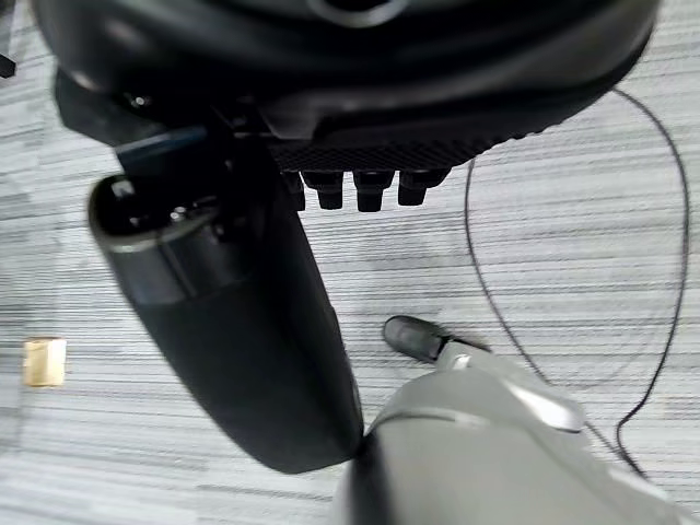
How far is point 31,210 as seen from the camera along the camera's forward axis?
84.5cm

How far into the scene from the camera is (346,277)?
25.50 inches

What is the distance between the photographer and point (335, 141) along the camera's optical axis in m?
0.066

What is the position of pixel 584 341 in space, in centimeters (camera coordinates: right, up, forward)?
(39.7, -11.5, 55.8)

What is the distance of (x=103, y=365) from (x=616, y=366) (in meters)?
1.009

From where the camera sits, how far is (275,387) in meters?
0.075

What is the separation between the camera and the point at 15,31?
0.967m

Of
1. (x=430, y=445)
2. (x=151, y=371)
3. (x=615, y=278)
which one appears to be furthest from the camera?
(x=151, y=371)

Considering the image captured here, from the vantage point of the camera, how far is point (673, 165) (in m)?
0.550

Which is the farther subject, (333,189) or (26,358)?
(26,358)

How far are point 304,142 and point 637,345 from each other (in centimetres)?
69.5

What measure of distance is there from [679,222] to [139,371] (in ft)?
3.470

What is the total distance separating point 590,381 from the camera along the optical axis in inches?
21.78

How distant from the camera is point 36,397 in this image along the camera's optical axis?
0.768m

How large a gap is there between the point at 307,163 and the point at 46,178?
1105 mm

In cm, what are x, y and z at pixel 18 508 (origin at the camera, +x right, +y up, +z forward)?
(-76.4, -54.4, 74.3)

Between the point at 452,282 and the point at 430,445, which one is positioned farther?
the point at 452,282

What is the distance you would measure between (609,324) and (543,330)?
105 mm

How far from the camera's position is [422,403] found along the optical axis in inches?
5.46

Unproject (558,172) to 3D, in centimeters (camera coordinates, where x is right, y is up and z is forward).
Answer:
(37.0, 17.8, 58.6)

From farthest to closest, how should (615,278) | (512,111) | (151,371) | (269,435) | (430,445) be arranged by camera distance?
1. (151,371)
2. (615,278)
3. (430,445)
4. (269,435)
5. (512,111)

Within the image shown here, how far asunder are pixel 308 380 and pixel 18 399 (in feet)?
3.540

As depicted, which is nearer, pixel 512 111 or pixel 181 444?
pixel 512 111
